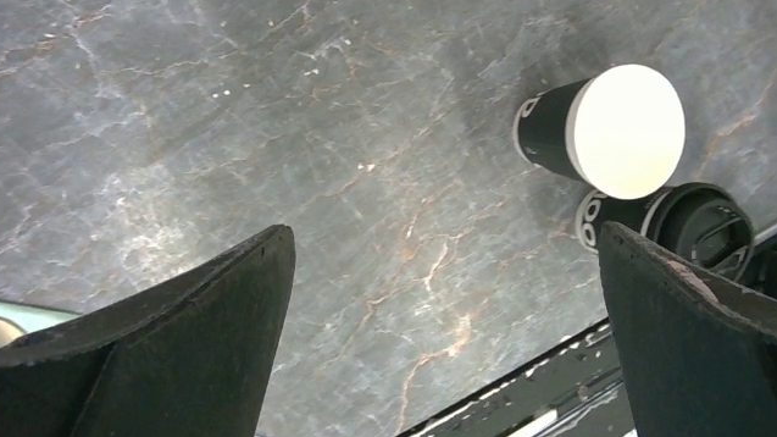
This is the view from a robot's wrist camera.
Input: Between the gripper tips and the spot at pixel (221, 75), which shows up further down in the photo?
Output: In the photo, the gripper tips appear further down.
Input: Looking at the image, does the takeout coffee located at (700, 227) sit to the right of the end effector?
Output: Yes
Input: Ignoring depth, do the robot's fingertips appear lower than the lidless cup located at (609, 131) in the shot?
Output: Yes.
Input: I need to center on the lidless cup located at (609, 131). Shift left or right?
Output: Pretty sure it's right.
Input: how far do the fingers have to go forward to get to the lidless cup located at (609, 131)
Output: About 15.2 cm along the axis.
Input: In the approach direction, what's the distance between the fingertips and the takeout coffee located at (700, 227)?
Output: 11.9 cm along the approach axis.
